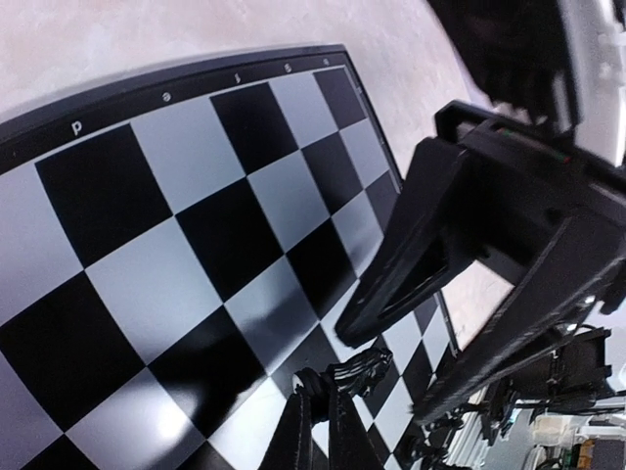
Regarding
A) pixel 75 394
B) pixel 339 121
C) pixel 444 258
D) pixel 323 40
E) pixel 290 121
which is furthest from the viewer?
pixel 323 40

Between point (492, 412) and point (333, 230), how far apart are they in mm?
317

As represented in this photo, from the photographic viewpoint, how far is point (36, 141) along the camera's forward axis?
0.069 metres

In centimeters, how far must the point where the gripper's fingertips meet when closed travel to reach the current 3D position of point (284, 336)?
3.3

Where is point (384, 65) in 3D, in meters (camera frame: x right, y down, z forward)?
(0.056, -0.136, 0.249)

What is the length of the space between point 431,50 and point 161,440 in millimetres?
424

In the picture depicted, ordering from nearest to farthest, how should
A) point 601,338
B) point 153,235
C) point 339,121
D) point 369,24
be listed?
point 153,235 < point 339,121 < point 369,24 < point 601,338

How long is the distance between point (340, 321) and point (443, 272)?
0.042 metres

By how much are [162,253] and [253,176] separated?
44 mm

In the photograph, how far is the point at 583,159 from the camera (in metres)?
0.087

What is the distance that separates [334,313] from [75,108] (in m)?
0.121

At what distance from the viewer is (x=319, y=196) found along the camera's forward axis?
145 mm

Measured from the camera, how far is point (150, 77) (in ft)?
0.314

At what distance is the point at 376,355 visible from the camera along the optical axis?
0.104 m

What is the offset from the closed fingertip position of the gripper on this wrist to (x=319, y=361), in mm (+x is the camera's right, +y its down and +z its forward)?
(1, 0, 38)

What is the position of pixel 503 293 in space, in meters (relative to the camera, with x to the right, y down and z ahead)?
(0.252, 0.077, 0.410)

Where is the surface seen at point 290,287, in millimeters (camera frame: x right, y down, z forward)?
(-9, 19, 127)

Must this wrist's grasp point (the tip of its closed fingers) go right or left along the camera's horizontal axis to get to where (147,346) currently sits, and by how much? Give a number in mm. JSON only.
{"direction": "left", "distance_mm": 48}

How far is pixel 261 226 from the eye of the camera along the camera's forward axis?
121mm

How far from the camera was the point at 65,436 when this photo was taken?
0.206 ft

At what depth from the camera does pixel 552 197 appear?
0.086 m

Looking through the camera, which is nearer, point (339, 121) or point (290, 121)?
point (290, 121)

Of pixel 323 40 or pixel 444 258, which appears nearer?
pixel 444 258

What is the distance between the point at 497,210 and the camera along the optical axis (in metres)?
0.111

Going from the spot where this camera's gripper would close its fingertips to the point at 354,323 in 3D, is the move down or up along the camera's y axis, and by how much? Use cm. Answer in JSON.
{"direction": "up", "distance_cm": 2.2}

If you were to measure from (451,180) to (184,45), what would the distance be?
118 mm

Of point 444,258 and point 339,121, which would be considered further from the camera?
point 339,121
